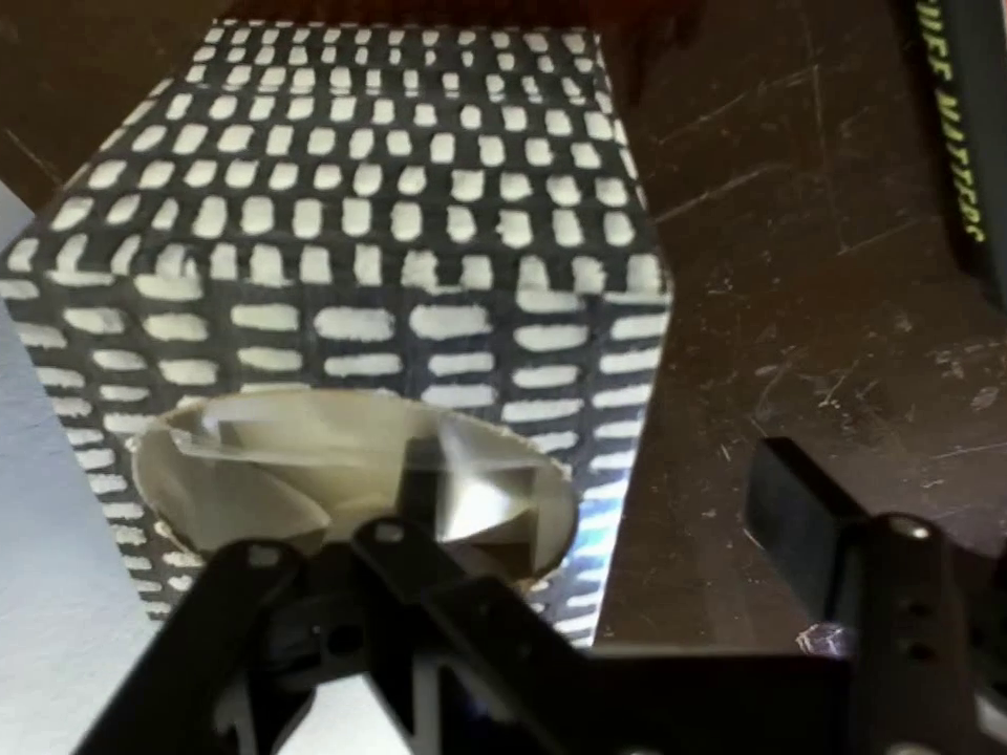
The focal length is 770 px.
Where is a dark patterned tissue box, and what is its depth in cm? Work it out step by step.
Position in the image: (349, 218)
Edge pixels: (6, 302), (662, 341)
Size in pixels = sqrt((662 - 6)**2 + (341 - 302)**2) = 657 px
Real size ~ 10.7 cm
Distance = focal length * real size / size in pixels = 770 * 10.7 / 657 = 12.5 cm
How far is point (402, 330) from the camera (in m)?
0.123
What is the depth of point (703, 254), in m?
0.263
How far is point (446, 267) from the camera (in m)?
0.120
